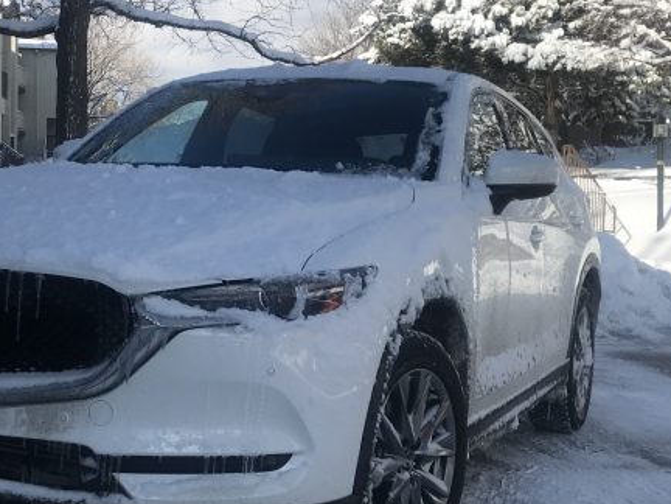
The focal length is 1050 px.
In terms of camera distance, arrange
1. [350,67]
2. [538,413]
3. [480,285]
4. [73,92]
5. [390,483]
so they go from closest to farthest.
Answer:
1. [390,483]
2. [480,285]
3. [350,67]
4. [538,413]
5. [73,92]

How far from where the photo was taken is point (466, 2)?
111 ft

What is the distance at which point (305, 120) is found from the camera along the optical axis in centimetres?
420

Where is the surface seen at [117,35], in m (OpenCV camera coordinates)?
(-8.73, -8.67, 41.45)

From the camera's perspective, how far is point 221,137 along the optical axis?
4.25m

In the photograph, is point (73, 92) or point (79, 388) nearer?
point (79, 388)

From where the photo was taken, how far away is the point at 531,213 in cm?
456

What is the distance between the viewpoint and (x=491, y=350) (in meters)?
3.89

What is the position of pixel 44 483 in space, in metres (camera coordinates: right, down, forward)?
(-0.74, 0.58, 2.61)

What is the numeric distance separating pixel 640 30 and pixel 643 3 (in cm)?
61

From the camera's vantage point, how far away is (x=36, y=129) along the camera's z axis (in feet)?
180

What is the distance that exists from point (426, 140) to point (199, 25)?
12029 millimetres

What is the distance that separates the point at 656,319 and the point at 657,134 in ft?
37.2

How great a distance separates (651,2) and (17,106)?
124 ft

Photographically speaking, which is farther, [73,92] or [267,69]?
[73,92]

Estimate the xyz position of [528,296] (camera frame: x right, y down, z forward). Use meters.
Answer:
(0.79, 0.18, 4.42)

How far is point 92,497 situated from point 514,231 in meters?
2.22

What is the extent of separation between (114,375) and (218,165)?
1515mm

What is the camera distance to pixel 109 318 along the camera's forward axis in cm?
262

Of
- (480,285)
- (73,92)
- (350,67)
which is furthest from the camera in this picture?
(73,92)

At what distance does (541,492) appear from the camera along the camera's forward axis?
435 cm

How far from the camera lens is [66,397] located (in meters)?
2.58
